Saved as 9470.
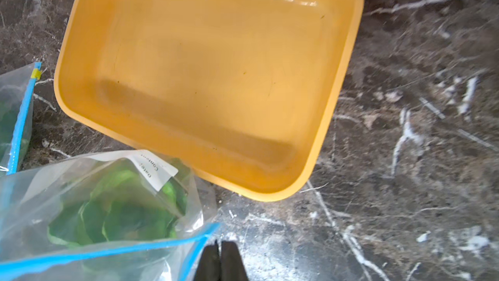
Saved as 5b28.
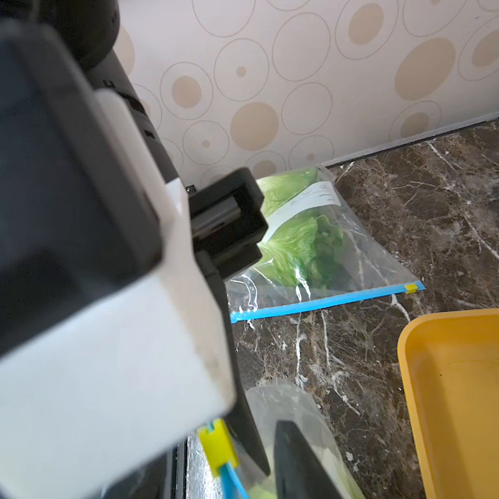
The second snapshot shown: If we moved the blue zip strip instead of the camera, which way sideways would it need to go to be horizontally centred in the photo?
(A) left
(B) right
A

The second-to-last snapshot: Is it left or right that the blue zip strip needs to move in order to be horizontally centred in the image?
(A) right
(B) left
A

